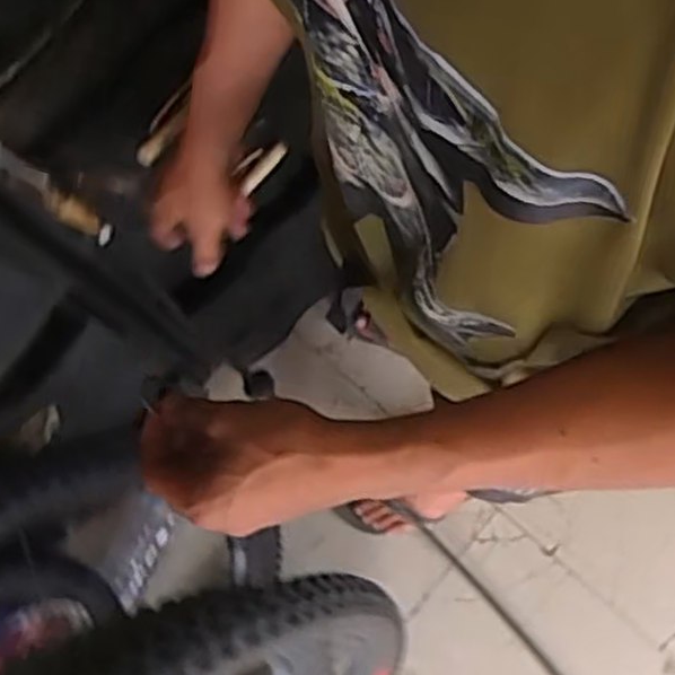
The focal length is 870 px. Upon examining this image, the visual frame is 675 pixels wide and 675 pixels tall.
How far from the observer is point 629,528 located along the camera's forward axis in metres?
1.380

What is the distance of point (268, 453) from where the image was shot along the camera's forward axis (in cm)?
46.8

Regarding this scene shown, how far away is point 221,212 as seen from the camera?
70.6cm

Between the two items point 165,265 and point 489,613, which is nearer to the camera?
point 165,265

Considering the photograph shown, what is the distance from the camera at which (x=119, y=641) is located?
0.828 meters

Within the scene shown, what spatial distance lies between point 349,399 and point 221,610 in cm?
67.2

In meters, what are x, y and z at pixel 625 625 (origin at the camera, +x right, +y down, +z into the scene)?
(0.457, 0.456, 1.348)

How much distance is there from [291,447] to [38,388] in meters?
0.515

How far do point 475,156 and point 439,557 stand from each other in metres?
1.193

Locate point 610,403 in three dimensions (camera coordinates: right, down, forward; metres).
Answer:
(0.129, 0.031, 0.401)

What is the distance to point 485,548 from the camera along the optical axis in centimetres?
139.0

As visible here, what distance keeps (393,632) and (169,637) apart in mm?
397

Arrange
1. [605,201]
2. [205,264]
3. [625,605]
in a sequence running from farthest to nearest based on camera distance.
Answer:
[625,605] > [205,264] > [605,201]

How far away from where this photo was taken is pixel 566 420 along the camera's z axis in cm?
41.5

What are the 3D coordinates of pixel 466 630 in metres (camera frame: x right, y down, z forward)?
(0.205, 0.461, 1.364)

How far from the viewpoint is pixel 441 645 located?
53.47 inches

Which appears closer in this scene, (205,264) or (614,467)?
(614,467)

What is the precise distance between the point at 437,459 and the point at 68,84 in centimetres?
42.2

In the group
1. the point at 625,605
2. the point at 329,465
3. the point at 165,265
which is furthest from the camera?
the point at 625,605

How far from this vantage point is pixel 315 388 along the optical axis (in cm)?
148.2

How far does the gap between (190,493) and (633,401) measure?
243 mm

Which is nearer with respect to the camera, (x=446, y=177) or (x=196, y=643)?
(x=446, y=177)

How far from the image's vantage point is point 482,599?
1374 millimetres
